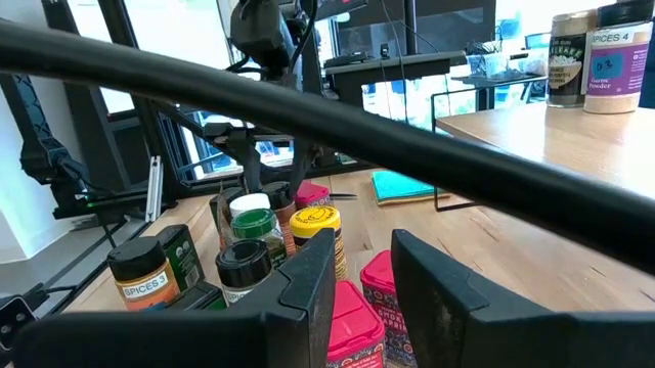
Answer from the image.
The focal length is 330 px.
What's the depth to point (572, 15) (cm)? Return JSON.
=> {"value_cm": 37.9}
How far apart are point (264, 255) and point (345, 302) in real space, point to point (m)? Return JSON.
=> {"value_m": 0.080}
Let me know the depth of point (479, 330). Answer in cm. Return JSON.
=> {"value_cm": 5.3}
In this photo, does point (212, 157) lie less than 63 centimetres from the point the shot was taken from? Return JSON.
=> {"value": false}
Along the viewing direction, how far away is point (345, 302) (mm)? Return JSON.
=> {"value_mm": 238}
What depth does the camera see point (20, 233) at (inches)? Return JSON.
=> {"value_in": 88.5}
